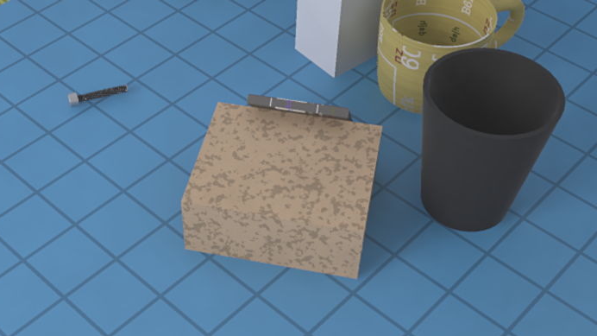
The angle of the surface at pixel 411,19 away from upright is 3 degrees.
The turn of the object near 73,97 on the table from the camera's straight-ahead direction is 66 degrees.
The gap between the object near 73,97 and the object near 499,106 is 21 centimeters.
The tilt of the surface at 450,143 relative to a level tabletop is 82 degrees.
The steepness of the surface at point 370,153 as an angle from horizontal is 0 degrees.
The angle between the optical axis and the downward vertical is 45 degrees.
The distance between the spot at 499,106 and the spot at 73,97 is 27 centimeters.
